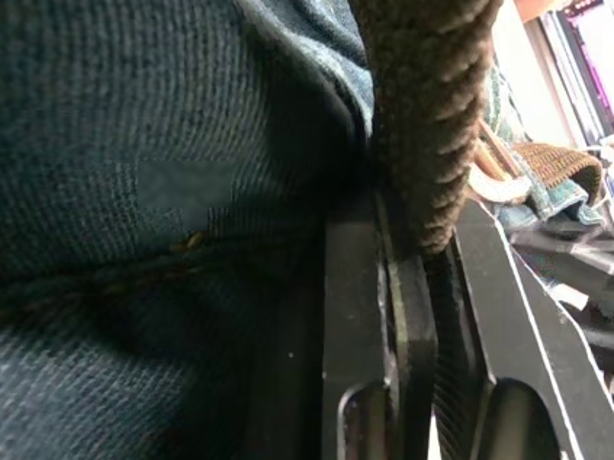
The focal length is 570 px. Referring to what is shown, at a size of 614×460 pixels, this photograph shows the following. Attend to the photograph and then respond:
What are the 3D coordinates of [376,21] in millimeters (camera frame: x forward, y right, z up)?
(60, 7, 22)

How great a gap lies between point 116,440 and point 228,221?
0.029 m

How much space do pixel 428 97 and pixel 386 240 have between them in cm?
2.0

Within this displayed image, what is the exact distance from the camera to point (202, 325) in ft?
0.264

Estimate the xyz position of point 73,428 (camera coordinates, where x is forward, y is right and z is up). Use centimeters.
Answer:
(6.8, -2.6, -2.2)

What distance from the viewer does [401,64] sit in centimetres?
5.9

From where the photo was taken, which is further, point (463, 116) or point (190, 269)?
point (190, 269)

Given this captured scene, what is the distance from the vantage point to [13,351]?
0.066 m

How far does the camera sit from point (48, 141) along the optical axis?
5.8 cm

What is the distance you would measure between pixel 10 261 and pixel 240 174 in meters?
0.027

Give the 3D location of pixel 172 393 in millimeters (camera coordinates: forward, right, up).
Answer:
(76, -17, -21)

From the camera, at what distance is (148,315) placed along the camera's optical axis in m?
0.076

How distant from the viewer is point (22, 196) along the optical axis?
0.062 m

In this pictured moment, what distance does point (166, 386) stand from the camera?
7.6cm

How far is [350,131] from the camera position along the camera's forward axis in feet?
0.272

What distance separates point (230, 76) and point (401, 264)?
0.097ft

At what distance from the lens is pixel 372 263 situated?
67mm

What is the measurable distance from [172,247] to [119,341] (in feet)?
0.043

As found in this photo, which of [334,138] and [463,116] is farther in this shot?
[334,138]
